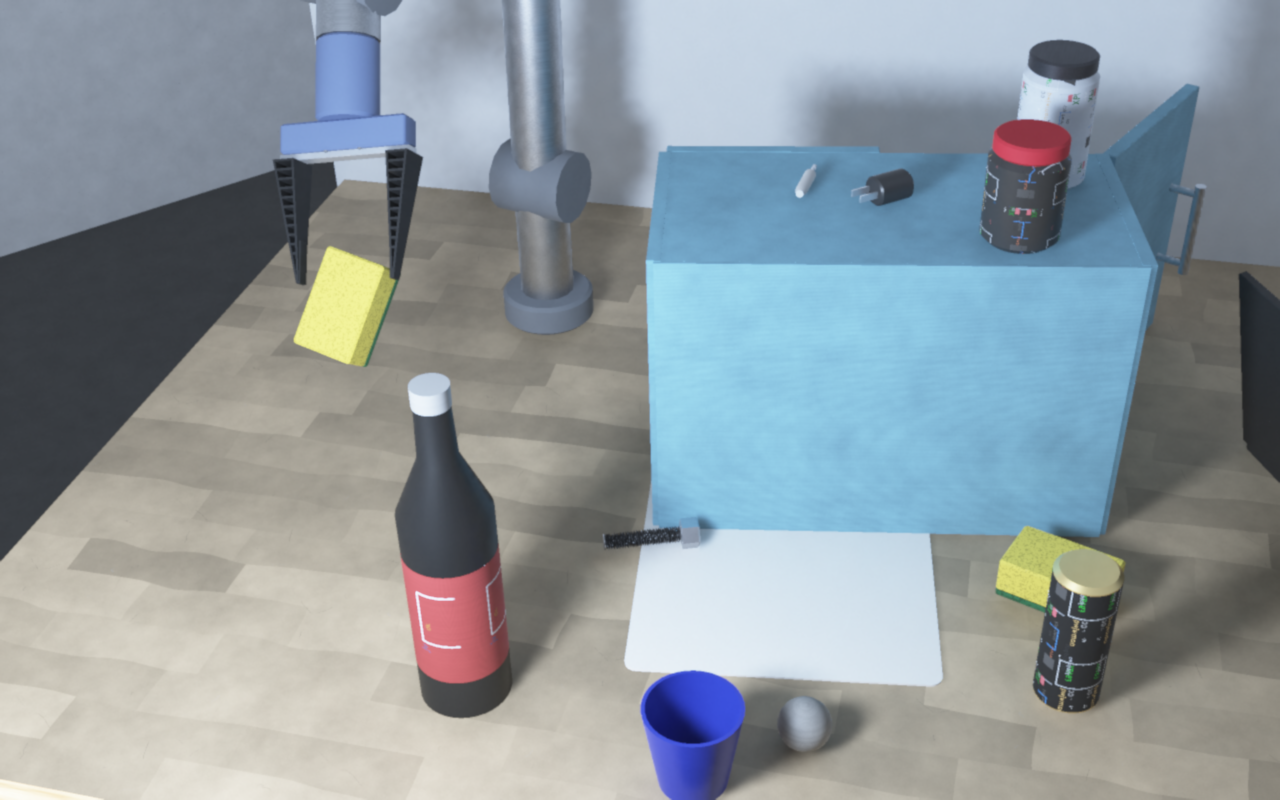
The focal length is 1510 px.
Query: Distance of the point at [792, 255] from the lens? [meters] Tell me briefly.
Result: Close to 1.3 m.
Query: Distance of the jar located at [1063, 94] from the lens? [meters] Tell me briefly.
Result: Close to 1.3 m.
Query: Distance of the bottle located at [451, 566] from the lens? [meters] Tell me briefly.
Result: Close to 1.1 m.
